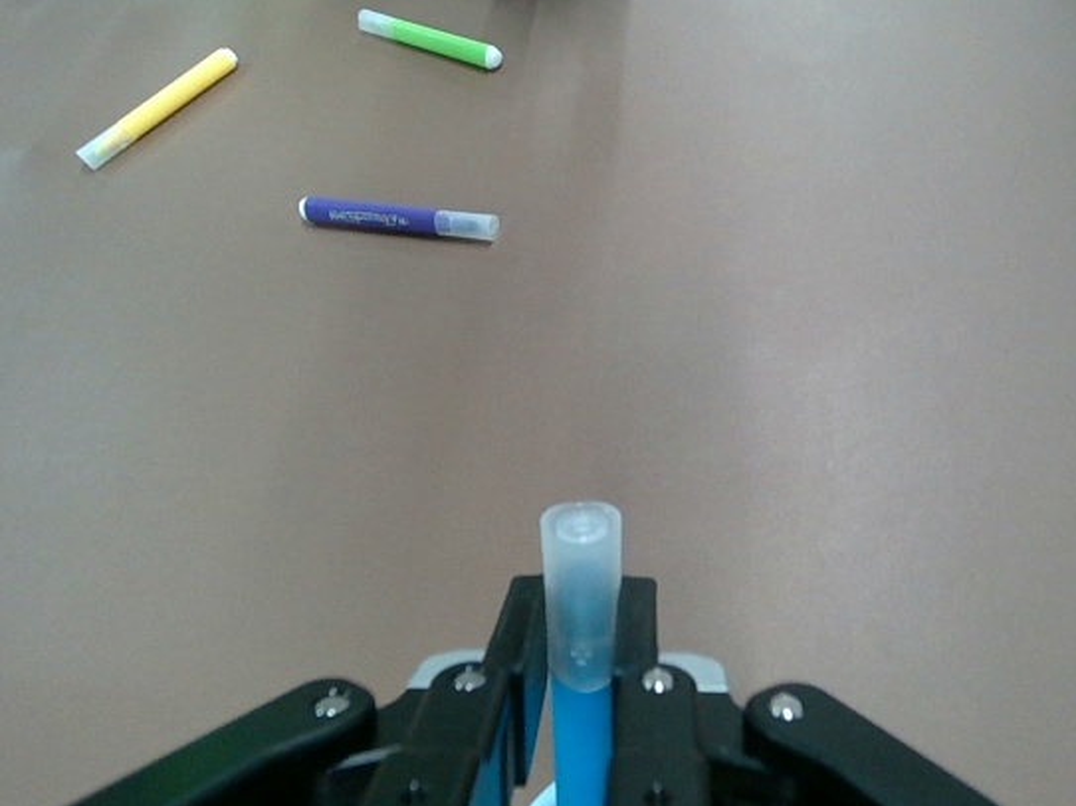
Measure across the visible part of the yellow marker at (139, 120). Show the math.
Physical size: about 13.1 cm
Edge pixels: (84, 161), (234, 53)
Apparent size = sqrt((234 - 84)^2 + (161 - 53)^2) = 185 px
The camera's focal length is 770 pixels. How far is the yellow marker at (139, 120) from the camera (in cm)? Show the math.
Depth = focal length * physical size / apparent size = 770 * 13.1 / 185 = 54.5 cm
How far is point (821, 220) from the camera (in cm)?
42.8
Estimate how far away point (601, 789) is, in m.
0.160
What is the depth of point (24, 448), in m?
0.420
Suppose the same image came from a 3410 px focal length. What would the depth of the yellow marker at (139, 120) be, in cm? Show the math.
Depth = focal length * physical size / apparent size = 3410 * 13.1 / 185 = 241.5 cm
